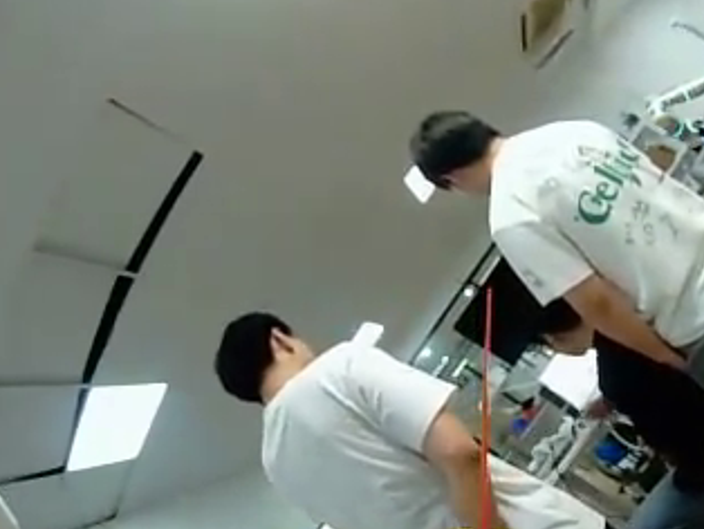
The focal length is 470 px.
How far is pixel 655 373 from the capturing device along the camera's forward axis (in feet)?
3.192

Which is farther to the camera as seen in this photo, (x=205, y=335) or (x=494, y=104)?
(x=494, y=104)

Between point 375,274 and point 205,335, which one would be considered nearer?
point 205,335

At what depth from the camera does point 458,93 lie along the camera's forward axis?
327.8 cm

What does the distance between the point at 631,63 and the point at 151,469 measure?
558.6cm

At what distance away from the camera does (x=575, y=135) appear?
3.277 feet

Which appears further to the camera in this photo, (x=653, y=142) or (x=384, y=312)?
(x=384, y=312)

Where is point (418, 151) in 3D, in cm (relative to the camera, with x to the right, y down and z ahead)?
(16.0, -29.5, 119.9)

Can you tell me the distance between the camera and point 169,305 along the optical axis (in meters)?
2.337

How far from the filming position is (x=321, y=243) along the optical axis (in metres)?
3.202

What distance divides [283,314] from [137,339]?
1.243 meters

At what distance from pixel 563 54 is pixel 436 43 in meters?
2.105

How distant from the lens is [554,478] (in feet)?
5.060

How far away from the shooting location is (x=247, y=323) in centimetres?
104.1

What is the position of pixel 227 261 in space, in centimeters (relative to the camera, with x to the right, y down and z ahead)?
(-68.8, -3.2, 254.1)

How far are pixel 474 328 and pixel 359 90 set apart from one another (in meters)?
1.431

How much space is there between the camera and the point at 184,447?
10.297 feet
